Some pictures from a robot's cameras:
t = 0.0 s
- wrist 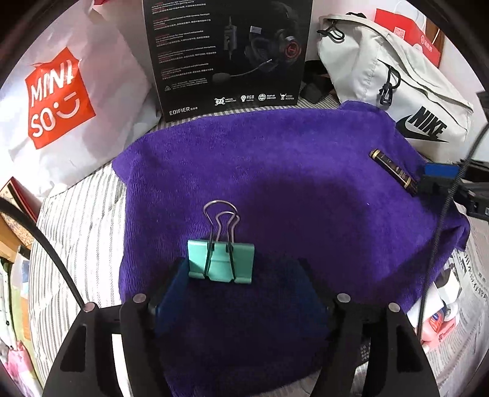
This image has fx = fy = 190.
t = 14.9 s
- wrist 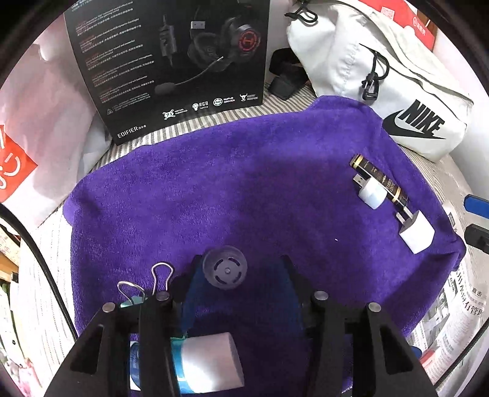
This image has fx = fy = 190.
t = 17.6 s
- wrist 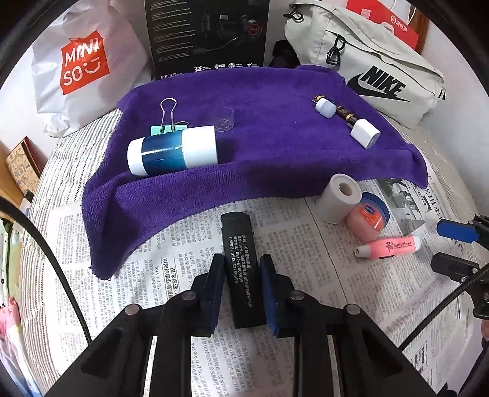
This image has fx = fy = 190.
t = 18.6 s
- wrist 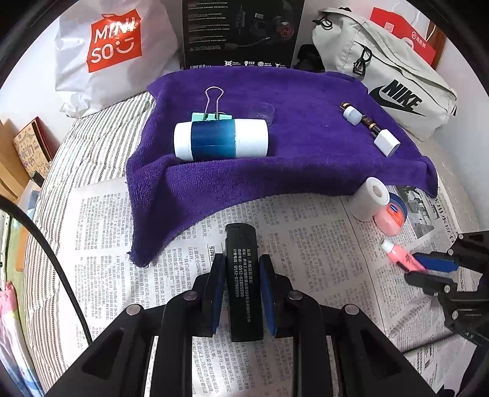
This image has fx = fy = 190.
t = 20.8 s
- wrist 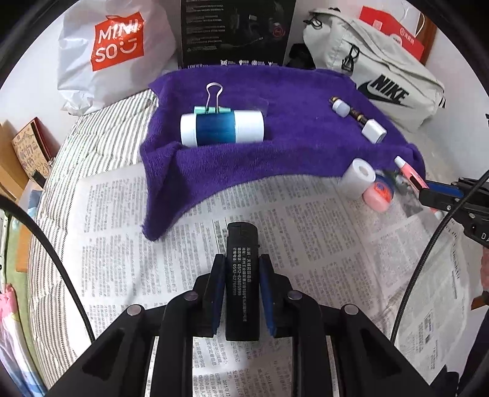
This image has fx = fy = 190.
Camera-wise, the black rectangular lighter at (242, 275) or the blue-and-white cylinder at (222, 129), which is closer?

black rectangular lighter

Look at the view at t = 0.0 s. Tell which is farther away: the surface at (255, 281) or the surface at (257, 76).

surface at (257, 76)

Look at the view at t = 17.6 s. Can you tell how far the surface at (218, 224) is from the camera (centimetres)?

14.2

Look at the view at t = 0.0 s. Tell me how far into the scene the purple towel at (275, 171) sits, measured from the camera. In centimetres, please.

17.0

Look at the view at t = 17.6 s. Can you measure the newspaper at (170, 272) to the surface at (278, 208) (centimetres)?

9.6

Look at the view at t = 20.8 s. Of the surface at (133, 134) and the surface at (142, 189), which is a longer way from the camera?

surface at (133, 134)

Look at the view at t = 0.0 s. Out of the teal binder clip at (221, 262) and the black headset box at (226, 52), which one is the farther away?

black headset box

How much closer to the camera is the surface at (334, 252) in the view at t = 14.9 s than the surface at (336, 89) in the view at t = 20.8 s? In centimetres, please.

13.8

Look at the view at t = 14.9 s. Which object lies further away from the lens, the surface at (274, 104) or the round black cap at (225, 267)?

surface at (274, 104)

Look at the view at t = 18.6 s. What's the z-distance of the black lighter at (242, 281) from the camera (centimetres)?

11.0

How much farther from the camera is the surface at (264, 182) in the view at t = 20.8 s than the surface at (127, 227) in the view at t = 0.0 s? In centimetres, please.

6.3

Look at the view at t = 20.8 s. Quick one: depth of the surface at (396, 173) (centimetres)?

19.7

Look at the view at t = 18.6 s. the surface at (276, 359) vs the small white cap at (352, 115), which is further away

small white cap at (352, 115)

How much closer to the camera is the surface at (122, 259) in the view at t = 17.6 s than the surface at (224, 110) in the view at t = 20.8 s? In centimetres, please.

6.2

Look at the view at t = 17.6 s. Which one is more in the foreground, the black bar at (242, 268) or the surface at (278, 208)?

black bar at (242, 268)

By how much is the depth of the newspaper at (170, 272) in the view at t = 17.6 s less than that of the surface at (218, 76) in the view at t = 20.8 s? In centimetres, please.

11.1

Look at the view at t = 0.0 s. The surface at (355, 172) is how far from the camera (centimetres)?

17.4

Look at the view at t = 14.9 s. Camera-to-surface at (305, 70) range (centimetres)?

21.6

